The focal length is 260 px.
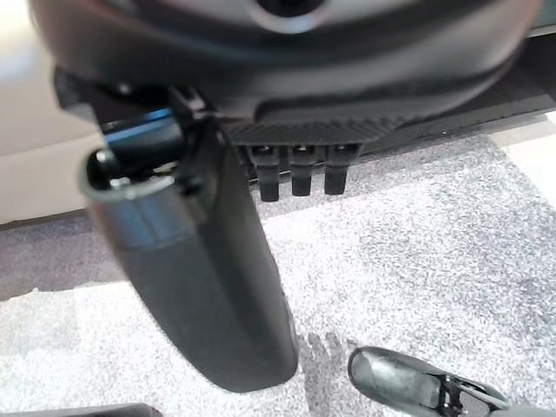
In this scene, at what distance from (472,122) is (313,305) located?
1.492 feet

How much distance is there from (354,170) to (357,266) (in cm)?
19.3

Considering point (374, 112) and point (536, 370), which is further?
point (536, 370)

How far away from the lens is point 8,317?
0.454 metres

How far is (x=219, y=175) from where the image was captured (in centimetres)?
6.0

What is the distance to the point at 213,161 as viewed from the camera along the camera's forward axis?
0.193ft

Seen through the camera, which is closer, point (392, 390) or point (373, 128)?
point (373, 128)

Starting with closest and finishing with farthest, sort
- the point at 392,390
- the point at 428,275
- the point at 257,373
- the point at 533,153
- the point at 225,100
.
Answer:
the point at 225,100
the point at 257,373
the point at 392,390
the point at 428,275
the point at 533,153

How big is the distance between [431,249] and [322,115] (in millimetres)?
445

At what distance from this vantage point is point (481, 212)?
17.55 inches

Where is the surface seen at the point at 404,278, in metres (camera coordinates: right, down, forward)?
(0.202, 0.098, 0.415)

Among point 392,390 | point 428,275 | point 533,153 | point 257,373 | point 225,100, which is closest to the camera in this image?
point 225,100

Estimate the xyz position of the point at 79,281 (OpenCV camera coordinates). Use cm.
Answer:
(-35.5, 11.8, 47.1)

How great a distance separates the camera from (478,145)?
1.655 feet

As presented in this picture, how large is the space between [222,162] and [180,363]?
42.3cm

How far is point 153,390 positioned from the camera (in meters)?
0.378

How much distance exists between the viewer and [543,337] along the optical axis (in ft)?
1.170

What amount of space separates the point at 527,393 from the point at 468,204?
0.281m

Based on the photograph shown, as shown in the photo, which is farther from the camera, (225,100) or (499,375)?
(499,375)

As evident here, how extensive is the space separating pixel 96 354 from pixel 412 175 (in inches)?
24.38

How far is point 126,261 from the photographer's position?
0.062 meters

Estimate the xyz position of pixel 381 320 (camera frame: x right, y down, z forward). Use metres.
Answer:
(0.158, 0.156, 0.392)

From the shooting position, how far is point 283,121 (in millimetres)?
66
